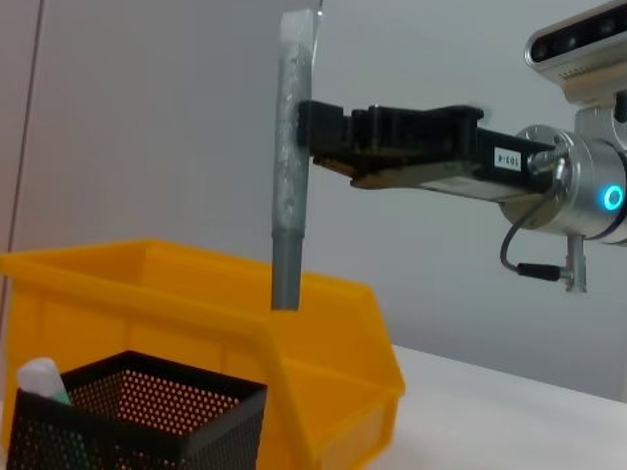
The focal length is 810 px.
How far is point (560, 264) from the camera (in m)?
0.896
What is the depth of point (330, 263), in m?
0.939
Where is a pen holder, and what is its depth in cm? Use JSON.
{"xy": [145, 413], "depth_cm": 36.0}
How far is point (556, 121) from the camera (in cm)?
90.6
